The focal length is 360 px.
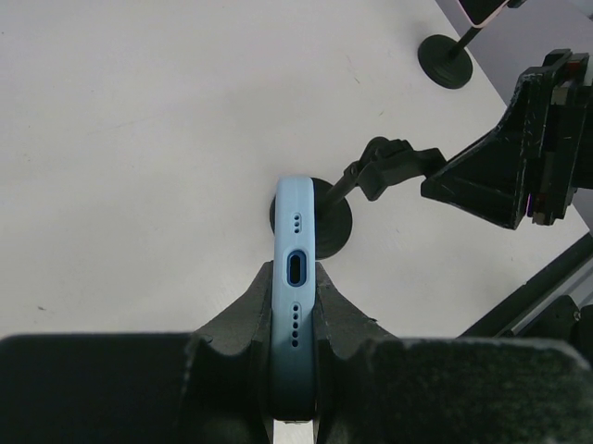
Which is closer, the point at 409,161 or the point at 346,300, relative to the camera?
the point at 346,300

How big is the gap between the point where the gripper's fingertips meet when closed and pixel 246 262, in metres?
0.299

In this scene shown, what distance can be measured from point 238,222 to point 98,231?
15.6 cm

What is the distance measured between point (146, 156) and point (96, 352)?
17.81 inches

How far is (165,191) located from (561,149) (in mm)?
387

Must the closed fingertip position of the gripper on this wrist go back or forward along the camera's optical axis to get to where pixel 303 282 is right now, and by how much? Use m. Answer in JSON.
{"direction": "back", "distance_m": 0.045}

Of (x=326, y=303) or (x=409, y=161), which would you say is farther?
(x=409, y=161)

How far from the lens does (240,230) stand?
45.1cm

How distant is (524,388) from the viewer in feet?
0.102

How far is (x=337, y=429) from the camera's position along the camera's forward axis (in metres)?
0.063

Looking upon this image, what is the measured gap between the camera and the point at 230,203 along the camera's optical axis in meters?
0.457

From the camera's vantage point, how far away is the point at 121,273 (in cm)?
39.4

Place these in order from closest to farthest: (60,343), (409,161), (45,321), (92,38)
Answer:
1. (60,343)
2. (409,161)
3. (45,321)
4. (92,38)

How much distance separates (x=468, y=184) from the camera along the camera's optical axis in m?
0.261

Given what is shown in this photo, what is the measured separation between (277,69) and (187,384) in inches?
22.41

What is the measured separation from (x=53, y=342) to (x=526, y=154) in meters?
0.248

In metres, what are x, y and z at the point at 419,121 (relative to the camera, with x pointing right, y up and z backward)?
(0.201, 0.177, -0.605)

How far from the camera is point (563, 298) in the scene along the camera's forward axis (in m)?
0.570

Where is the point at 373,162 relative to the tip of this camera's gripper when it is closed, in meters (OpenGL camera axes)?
(0.063, 0.071, -0.148)

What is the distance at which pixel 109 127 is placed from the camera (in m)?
0.439

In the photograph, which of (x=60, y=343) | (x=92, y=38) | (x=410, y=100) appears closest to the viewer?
(x=60, y=343)

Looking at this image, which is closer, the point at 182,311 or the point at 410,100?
the point at 182,311

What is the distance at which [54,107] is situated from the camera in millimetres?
425

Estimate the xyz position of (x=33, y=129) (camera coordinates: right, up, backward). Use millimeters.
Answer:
(-303, 112, -410)

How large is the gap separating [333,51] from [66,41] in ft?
1.247

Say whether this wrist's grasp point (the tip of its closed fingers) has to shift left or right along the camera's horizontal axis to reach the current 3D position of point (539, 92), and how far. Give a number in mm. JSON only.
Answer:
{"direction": "right", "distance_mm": 133}

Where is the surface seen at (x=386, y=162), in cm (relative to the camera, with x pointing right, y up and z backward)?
(7.0, 5.2, -29.1)
